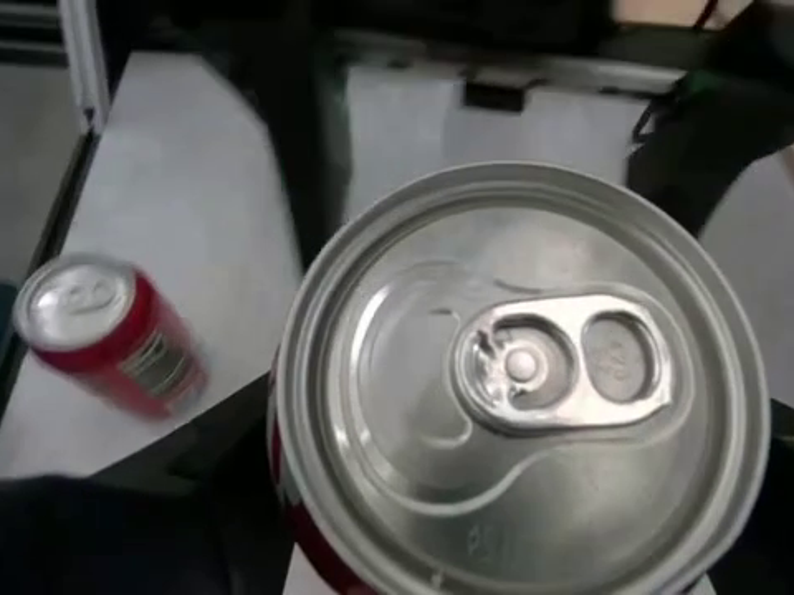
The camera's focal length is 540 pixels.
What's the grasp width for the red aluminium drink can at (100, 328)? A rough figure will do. About 6 cm.
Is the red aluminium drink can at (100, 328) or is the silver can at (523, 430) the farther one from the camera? The red aluminium drink can.
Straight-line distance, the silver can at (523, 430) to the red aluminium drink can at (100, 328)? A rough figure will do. About 27 cm.
